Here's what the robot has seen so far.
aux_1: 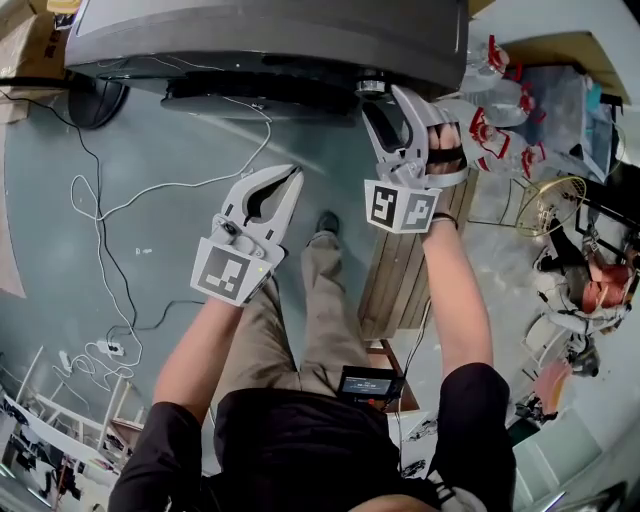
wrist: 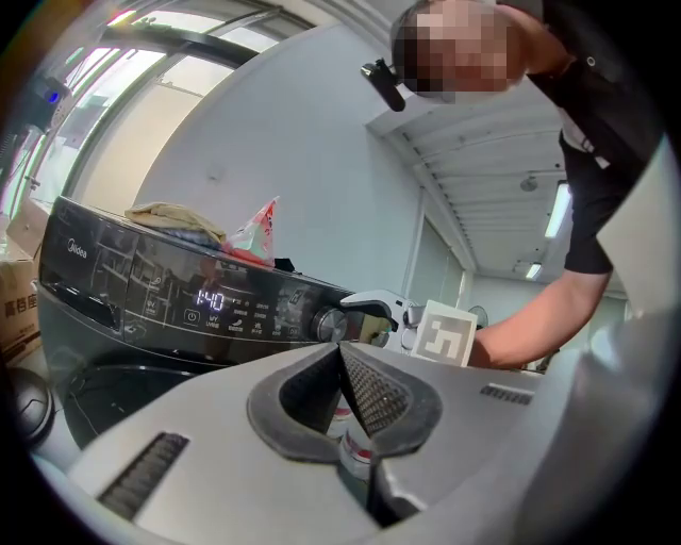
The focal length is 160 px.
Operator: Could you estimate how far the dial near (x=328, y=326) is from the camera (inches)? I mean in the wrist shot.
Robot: 9.7 inches
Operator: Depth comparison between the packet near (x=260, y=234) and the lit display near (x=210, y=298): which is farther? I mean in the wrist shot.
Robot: the packet
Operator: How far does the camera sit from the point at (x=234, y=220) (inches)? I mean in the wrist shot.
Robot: 30.6 inches
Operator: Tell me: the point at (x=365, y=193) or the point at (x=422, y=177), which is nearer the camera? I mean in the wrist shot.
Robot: the point at (x=365, y=193)
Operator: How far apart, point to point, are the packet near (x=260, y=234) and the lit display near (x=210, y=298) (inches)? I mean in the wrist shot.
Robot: 11.0 inches
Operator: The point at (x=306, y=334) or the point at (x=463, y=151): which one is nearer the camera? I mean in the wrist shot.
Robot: the point at (x=306, y=334)
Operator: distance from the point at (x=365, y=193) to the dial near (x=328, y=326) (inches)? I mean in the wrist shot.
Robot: 51.8 inches
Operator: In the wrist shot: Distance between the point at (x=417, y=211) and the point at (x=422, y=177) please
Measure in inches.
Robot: 17.5 inches
